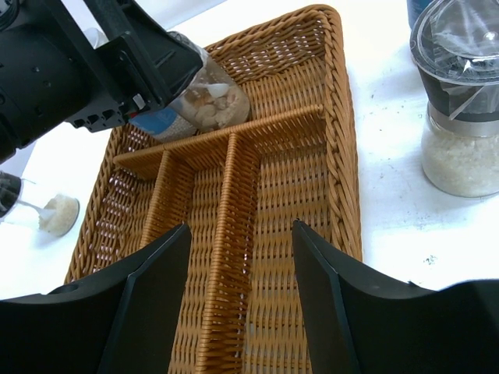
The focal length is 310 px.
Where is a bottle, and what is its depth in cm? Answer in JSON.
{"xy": [35, 206], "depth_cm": 41.9}
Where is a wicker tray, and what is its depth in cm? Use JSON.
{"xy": [239, 182], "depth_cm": 27.7}
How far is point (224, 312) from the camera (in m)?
0.231
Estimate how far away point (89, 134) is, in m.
0.553
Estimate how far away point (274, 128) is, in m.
0.273
